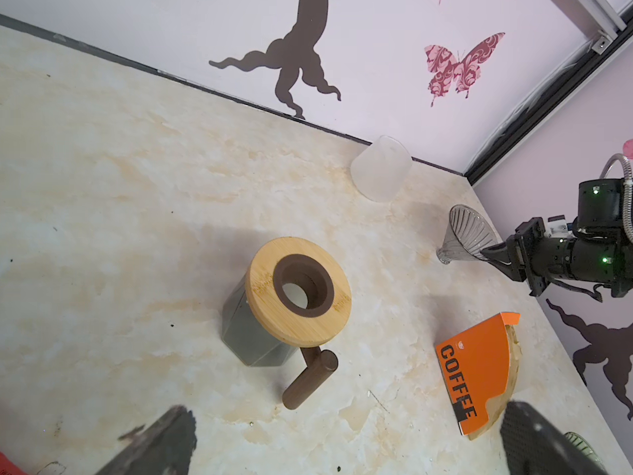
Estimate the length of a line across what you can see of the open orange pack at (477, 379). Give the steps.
Physical span ≈ 9.9 cm
Edges: (447, 389), (518, 366)
Span in pixels = √((518 - 447)² + (389 - 366)²) = 75 px
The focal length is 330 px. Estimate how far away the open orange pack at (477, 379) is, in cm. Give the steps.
Depth = focal length · physical span / span in pixels = 330 · 9.9 / 75 = 43.6 cm
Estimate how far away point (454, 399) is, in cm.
45.6
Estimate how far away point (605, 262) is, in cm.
41.9
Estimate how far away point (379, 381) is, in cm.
41.9
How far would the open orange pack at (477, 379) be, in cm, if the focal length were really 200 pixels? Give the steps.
Depth = focal length · physical span / span in pixels = 200 · 9.9 / 75 = 26.4 cm
